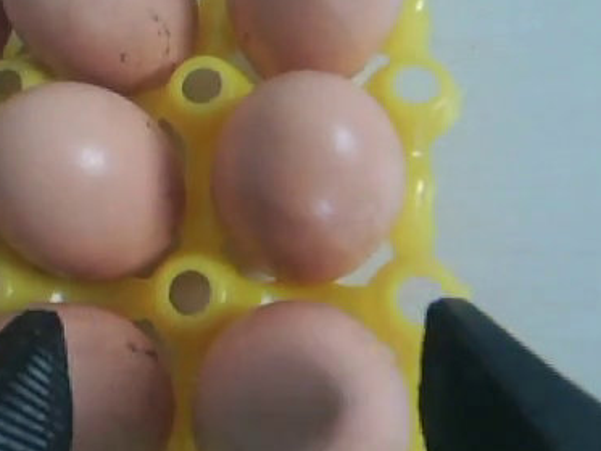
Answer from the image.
- pixel <149, 74> distance to camera: 178mm
- pixel <92, 245> distance to camera: 159mm
- pixel <110, 12> distance to camera: 166mm
- pixel <113, 290> distance to camera: 169mm
- pixel <577, 208> distance to camera: 220mm
